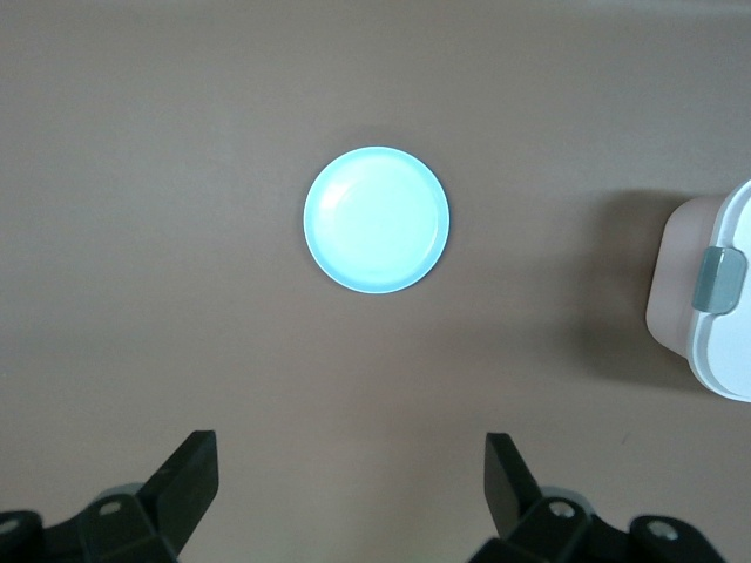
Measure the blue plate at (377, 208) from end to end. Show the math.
Actual size: about 18.4 cm
Edges: (376, 147), (376, 292)
Size in the image = 292 - 147 = 145 px
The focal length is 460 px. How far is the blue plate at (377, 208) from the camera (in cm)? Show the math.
Distance from the camera = focal length * actual size / size in the image = 460 * 18.4 / 145 = 58.4 cm
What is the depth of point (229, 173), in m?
0.590
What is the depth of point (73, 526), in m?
0.103
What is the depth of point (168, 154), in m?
0.588
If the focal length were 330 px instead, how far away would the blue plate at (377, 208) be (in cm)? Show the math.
Distance from the camera = focal length * actual size / size in the image = 330 * 18.4 / 145 = 41.9 cm
